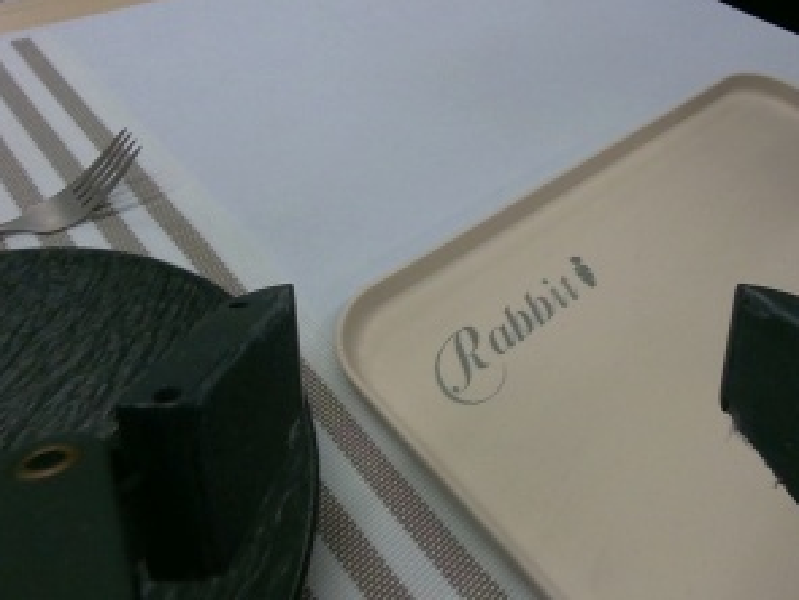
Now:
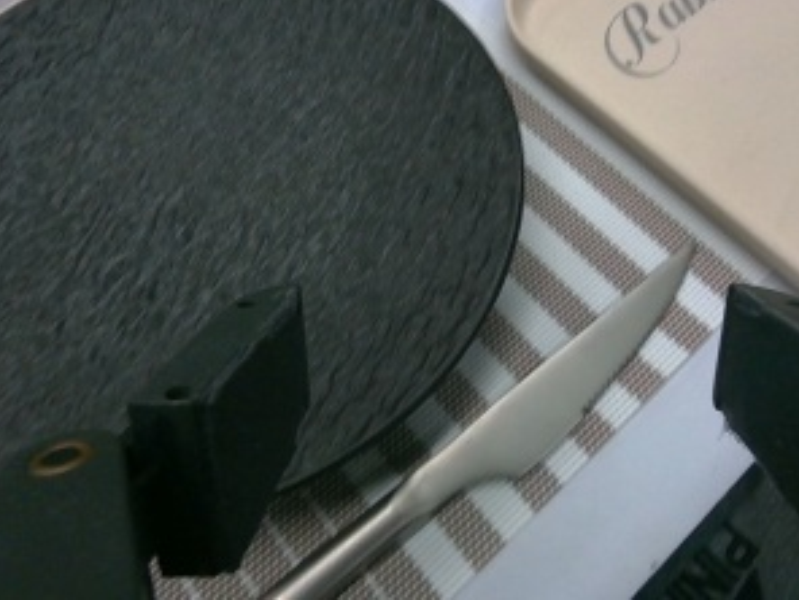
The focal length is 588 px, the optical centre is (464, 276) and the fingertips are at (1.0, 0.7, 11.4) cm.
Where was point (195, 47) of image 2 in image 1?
[4, 354]
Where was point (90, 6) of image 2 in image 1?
out of view
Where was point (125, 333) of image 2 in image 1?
out of view
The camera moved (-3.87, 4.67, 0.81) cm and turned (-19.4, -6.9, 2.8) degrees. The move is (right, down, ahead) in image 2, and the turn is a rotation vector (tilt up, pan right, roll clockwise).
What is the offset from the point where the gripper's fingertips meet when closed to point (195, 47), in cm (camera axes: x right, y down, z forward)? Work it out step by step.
In image 1: (4, 354)
Lens distortion: small
With the camera's turn undone = (4, 354) rotated by (19.4, 6.9, -2.8) degrees = (106, 174)
Parallax in y = 174 - 47 = 127 px
Pixels from centre = 174 - 276 = -102 px
Depth = (focal length · move down - pixels from centre · move ahead) / parallax = (588 · 4.67 - (-102) · 0.81) / 127 = (2745.96 - (-82.62)) / 127 = 2828.58 / 127 = 22.3 cm
Right of the camera ≈ -10.3 cm
Down from the camera ≈ -8.8 cm
Offset = (right, down, depth) - fingertips = (-10.3, -8.8, 22.3) - (1.0, 0.7, 11.4) = (-11.3, -9.5, 10.9) cm
Would closing now pinch that exact spot? no
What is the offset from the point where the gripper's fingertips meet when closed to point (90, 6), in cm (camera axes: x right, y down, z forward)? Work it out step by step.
In image 1: out of view, so can't triangulate
Depth ≈ 21.7 cm
Right of the camera ≈ -14.0 cm
Down from the camera ≈ -10.1 cm
Offset = (right, down, depth) - fingertips = (-14.0, -10.1, 21.7) - (1.0, 0.7, 11.4) = (-15.0, -10.8, 10.3) cm
Would closing now pinch that exact spot? no
